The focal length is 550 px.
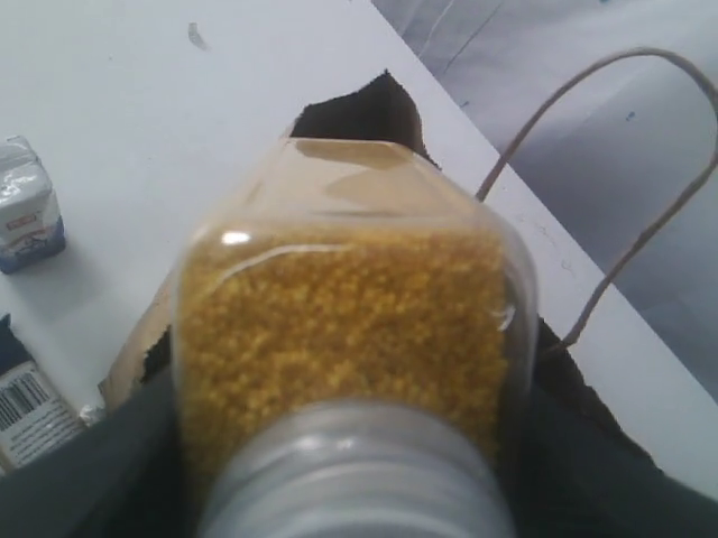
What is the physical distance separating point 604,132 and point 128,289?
530mm

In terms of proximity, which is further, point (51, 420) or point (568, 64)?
point (568, 64)

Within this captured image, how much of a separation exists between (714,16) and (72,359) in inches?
23.98

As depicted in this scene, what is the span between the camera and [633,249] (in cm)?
69.6

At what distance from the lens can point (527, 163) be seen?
707 millimetres

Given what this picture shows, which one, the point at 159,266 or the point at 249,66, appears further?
the point at 249,66

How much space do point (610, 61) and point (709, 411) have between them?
1.224 feet

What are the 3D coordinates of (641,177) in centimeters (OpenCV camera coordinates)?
(32.5, -7.7, 64.0)

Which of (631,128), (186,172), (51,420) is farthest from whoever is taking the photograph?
(631,128)

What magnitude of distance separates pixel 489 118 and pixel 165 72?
403 millimetres

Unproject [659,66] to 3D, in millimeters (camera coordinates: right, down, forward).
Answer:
(301, -178, 559)

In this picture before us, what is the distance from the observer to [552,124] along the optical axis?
2.219ft

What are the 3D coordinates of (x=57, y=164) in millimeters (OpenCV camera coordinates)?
(-245, -66, 456)

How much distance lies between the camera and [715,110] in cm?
54.4

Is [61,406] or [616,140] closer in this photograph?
[61,406]

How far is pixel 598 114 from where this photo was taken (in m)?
0.630

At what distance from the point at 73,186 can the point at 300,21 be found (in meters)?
0.301

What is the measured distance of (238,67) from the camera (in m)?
0.555

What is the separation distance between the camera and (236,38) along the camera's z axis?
56.8 centimetres

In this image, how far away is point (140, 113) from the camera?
0.500m

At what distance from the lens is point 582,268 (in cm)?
59.8

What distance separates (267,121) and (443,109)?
0.209m

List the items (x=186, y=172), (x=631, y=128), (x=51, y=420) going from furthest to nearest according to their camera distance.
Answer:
(x=631, y=128) → (x=186, y=172) → (x=51, y=420)
